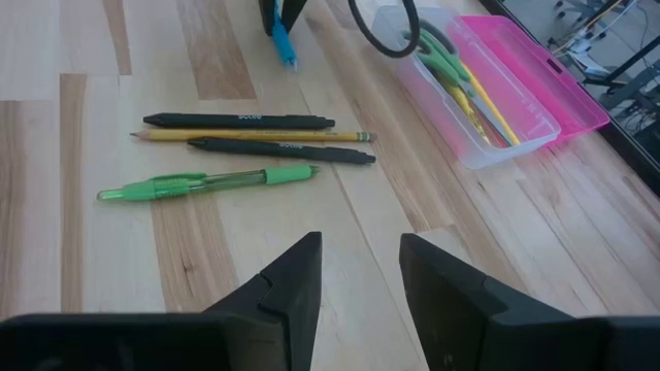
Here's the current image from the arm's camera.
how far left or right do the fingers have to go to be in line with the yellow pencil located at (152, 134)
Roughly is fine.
For the yellow pencil located at (152, 134): 132 millimeters left.
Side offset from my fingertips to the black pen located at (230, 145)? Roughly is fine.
83 millimeters left or so.
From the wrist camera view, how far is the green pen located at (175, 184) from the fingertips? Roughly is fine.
About 146 millimeters straight-line.
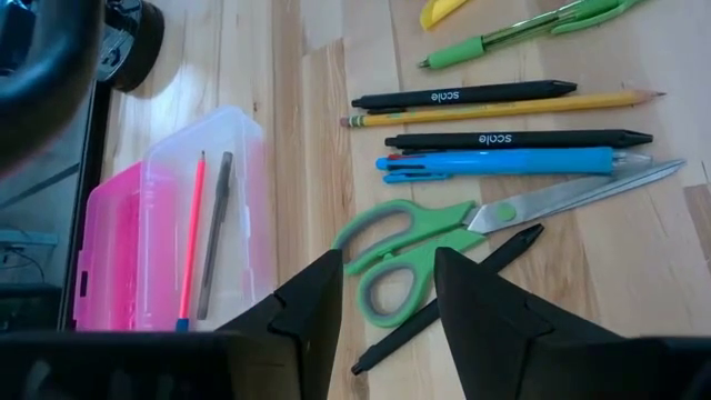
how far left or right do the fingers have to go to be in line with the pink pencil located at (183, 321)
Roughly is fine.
For the pink pencil located at (183, 321): 165 millimeters left.
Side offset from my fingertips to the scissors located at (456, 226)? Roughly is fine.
48 millimeters right or so.
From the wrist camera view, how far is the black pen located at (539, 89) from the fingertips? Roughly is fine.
About 156 millimeters straight-line.
